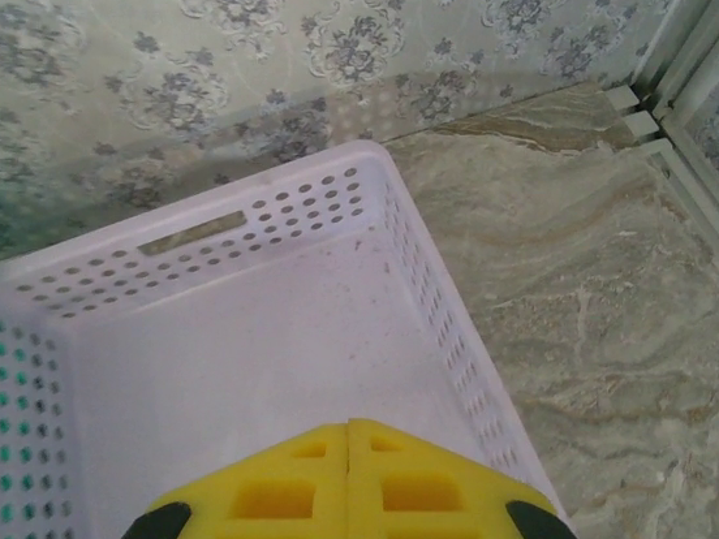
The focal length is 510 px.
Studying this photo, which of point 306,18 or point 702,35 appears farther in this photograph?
point 702,35

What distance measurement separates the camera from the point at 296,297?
349 mm

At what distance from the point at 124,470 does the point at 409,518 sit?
1.008ft

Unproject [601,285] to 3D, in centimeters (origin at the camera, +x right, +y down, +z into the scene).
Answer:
(16.1, 1.1, 34.4)

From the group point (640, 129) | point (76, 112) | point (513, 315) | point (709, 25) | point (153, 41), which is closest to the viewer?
point (153, 41)

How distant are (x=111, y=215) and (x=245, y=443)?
0.20 m

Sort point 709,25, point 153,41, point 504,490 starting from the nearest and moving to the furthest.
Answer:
1. point 504,490
2. point 153,41
3. point 709,25

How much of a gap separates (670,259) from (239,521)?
36.6 centimetres

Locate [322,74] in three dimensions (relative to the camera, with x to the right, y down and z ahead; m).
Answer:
(-0.024, -0.125, 0.322)

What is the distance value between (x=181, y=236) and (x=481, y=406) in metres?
0.20

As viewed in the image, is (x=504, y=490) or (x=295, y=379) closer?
(x=504, y=490)

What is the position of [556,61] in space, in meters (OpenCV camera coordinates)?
(0.149, -0.157, 0.383)

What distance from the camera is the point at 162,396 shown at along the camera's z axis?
328 millimetres

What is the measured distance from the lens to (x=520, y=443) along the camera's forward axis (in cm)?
23.3

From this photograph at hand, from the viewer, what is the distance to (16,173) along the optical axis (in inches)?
12.34

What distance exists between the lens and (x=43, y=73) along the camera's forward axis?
26.0cm

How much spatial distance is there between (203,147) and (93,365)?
166mm

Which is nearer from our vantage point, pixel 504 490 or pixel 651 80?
pixel 504 490

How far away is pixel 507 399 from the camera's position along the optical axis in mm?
239

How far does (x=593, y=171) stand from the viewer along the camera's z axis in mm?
379

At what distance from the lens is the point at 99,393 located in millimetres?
330

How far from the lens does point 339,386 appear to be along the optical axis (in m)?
0.32

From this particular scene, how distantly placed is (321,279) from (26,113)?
203 millimetres
